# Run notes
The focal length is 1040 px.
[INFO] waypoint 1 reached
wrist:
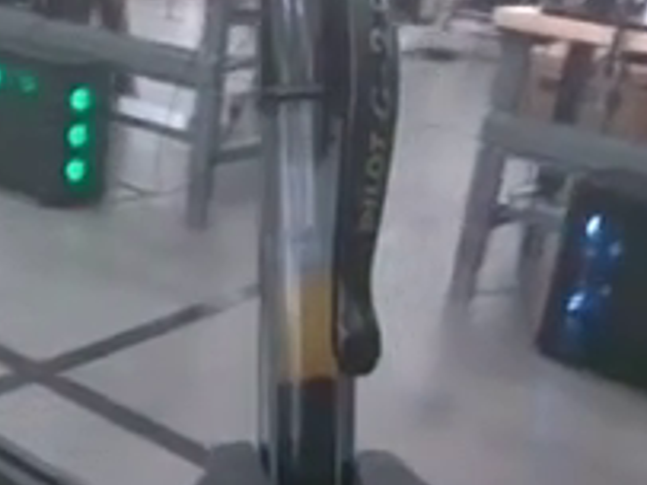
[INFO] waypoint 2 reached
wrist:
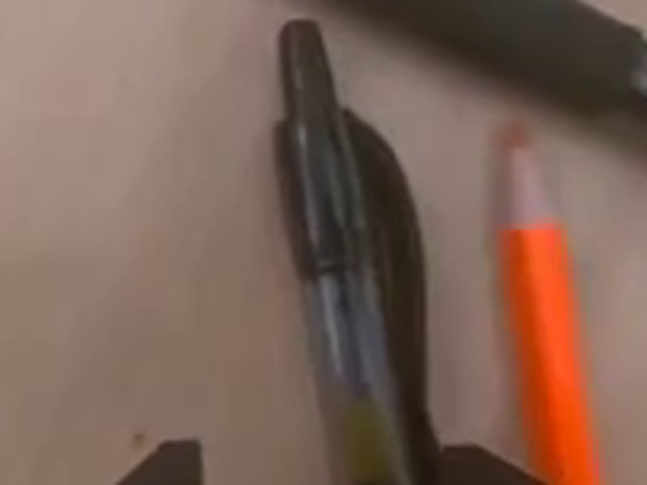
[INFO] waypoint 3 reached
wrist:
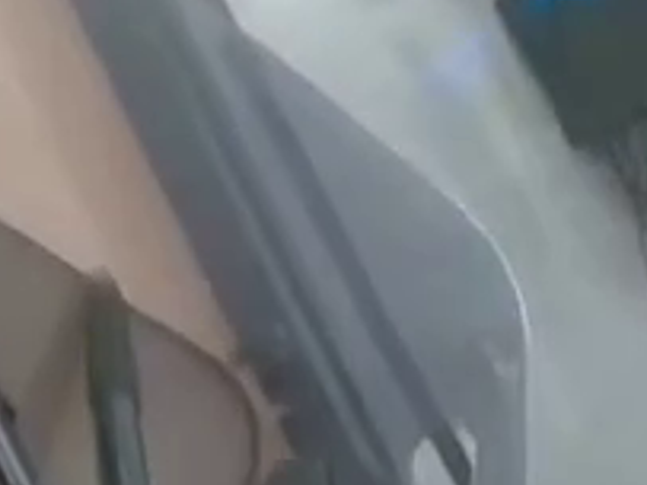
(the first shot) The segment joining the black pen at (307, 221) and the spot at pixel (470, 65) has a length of 4.85 m.
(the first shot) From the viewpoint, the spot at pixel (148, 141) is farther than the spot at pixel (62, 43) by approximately 0.64 m.
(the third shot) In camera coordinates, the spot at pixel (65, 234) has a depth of 0.26 m.
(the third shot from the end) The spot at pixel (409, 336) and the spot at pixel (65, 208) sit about 1.30 m from each other.
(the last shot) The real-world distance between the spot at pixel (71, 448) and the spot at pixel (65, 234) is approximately 0.06 m.
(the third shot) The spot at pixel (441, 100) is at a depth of 2.42 m.
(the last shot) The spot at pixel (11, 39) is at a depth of 0.22 m.
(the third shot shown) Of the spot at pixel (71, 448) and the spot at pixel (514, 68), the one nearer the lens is the spot at pixel (71, 448).
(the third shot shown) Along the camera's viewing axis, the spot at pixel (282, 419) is 0.28 m out.
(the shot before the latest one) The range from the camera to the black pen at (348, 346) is 0.12 m.
